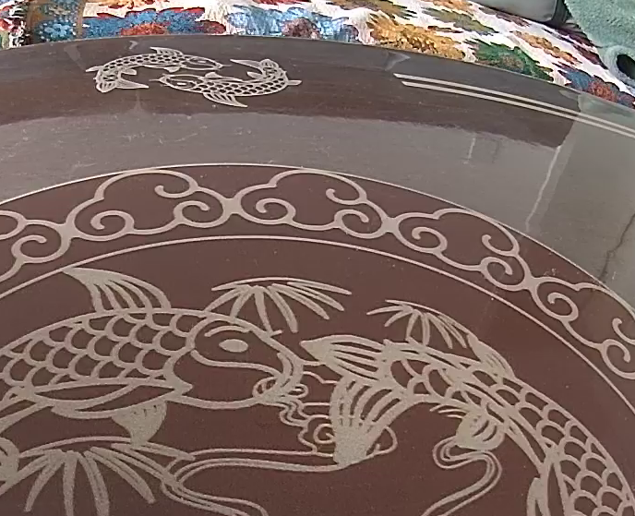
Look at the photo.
Quick one: depth of the spot at pixel <31, 166>? [m] -> The camera is 0.211 m from the spot at pixel <31, 166>.
Along the viewing direction, how far away is the spot at pixel <13, 102>? [m] -> Depth: 0.259 m.
How far off is the spot at pixel <372, 36> from whoever took this picture? [m] -> Roughly 0.688 m.
what is distance of the spot at pixel <104, 125> to the camera
[m] -> 0.245 m, roughly.
